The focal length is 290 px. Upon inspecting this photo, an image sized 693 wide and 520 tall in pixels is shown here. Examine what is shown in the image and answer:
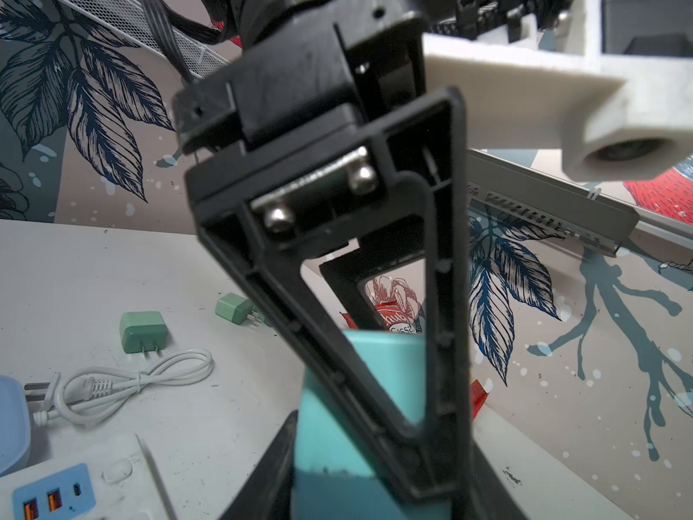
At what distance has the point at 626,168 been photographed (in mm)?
95

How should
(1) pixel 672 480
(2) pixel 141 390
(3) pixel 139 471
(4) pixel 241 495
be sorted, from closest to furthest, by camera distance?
(4) pixel 241 495, (3) pixel 139 471, (2) pixel 141 390, (1) pixel 672 480

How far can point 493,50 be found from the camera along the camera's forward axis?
0.232 feet

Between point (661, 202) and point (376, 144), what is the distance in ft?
2.160

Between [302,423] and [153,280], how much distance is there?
534mm

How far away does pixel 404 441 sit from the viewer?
0.215 ft

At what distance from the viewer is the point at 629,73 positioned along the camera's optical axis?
0.071m

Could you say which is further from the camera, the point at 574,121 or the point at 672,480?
the point at 672,480

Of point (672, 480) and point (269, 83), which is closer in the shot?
point (269, 83)

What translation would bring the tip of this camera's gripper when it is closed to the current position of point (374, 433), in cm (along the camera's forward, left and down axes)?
(-2.8, 0.1, -1.2)

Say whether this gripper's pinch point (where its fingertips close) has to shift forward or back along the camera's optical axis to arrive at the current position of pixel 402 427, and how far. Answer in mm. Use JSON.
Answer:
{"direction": "back", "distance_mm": 28}

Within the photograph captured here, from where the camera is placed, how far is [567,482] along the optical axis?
0.448 metres

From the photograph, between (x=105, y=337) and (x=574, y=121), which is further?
(x=105, y=337)

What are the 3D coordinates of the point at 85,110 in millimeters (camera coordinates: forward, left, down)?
(570, 470, -255)

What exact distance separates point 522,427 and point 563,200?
430 millimetres

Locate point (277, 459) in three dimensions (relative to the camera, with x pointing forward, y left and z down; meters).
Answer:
(0.074, 0.016, 0.045)

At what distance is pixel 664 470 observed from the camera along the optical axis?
43.9 cm

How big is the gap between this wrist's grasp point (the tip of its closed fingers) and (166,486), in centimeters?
26.3

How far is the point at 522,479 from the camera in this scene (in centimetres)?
42.0

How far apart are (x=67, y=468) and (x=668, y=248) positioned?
77.9 cm

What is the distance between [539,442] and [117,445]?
2.162 feet

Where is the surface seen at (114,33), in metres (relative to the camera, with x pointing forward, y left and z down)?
(0.549, 0.407, -0.376)

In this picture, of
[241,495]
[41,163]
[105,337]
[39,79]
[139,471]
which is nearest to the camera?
[241,495]

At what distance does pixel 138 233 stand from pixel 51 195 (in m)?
0.144

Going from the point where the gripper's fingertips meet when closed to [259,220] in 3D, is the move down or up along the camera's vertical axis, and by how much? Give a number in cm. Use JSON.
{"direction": "up", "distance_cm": 5.7}

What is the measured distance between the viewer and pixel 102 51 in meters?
0.551

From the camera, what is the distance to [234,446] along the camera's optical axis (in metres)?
0.313
